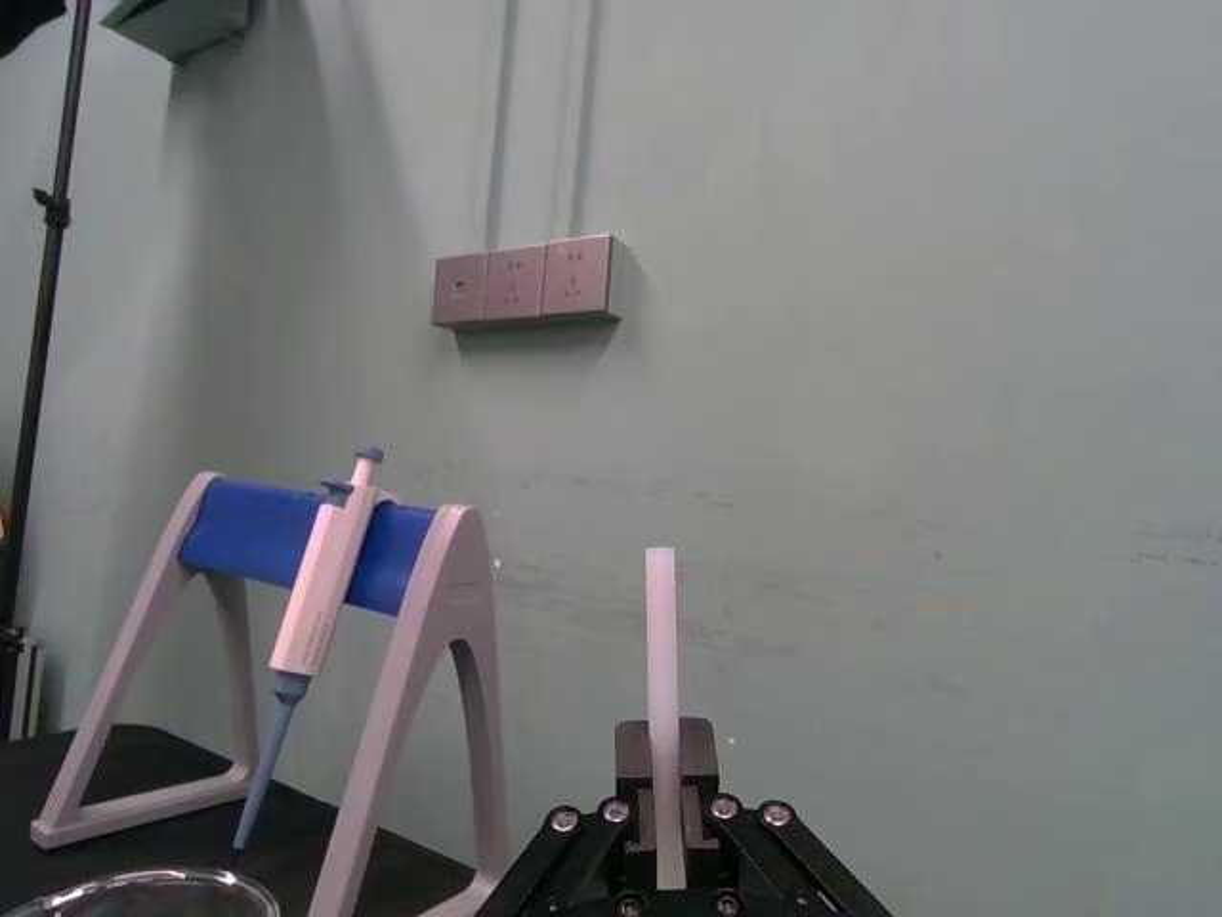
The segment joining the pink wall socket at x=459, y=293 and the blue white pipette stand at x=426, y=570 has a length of 0.58 meters.
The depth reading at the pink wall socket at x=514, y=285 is 0.89 meters.
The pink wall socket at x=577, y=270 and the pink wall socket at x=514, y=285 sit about 0.09 meters from each other.
